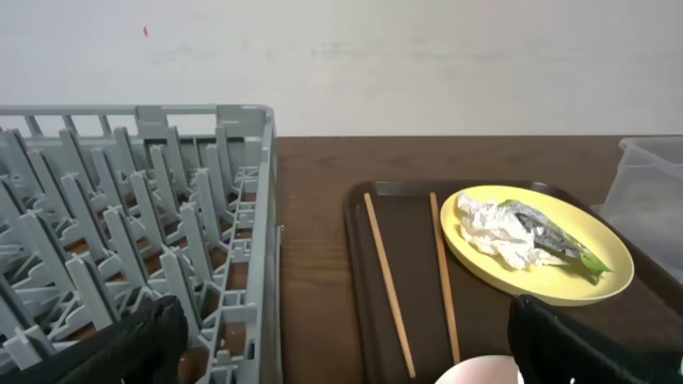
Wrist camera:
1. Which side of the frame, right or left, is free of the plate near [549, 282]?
left
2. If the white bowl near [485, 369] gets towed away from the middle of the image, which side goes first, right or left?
right
